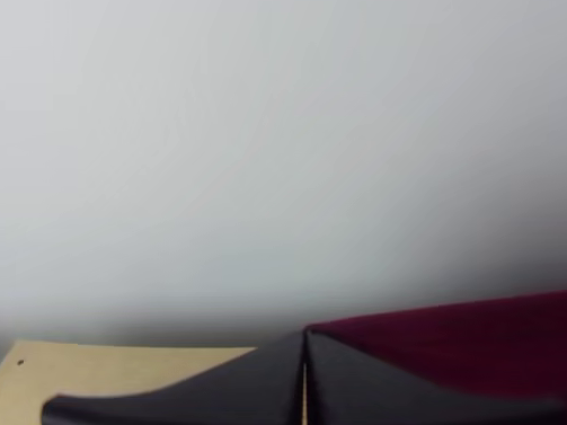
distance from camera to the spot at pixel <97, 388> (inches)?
The depth is 9.3 in.
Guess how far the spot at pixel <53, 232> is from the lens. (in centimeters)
The spot at pixel <53, 232> sits about 37.8 cm away.
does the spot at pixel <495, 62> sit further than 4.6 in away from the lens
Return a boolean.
true
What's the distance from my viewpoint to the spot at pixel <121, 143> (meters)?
Estimated at 0.333 m.
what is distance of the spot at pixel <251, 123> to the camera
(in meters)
Around 0.319 m.
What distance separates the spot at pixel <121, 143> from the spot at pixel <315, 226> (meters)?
Just about 0.195 m.
